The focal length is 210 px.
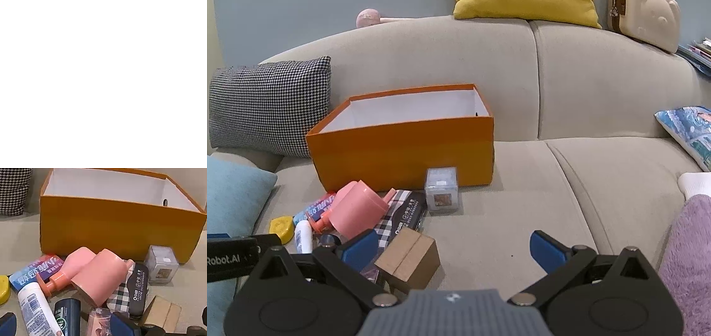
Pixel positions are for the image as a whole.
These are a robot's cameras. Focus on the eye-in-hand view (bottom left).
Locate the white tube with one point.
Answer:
(39, 320)

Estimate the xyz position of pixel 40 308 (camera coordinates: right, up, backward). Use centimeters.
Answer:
(-8.5, -7.8, -28.0)

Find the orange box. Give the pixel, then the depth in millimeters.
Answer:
[119, 229], 361 millimeters

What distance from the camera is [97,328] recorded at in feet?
0.94

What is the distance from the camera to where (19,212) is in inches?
19.03

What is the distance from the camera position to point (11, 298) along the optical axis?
31.9cm

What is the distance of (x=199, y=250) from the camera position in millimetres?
490

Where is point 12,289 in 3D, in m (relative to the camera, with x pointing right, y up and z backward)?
(-0.149, -0.061, -0.331)

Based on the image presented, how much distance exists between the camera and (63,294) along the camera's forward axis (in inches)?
13.37

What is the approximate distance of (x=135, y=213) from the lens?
342mm

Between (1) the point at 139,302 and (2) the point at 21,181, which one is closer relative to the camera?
(1) the point at 139,302

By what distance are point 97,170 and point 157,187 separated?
0.16 m

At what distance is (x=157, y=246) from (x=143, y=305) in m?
0.12

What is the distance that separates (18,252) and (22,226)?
3.42 inches

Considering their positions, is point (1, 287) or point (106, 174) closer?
point (1, 287)

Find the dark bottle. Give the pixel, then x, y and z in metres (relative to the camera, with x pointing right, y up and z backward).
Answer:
[66,331], at (-0.046, -0.105, -0.269)

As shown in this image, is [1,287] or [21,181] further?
[21,181]

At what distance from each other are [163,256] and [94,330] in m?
0.18

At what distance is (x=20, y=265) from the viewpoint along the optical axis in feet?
1.22

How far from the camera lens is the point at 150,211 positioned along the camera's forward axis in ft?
1.13
